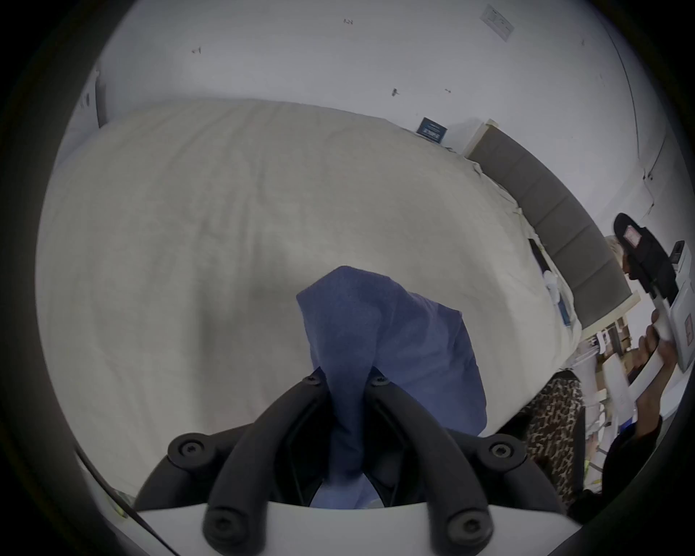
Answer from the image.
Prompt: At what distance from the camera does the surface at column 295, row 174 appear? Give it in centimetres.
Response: Approximately 32.1 centimeters.

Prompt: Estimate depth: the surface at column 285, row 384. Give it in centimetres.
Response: Depth: 16.6 centimeters.

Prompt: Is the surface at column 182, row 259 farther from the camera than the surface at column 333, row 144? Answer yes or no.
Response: no

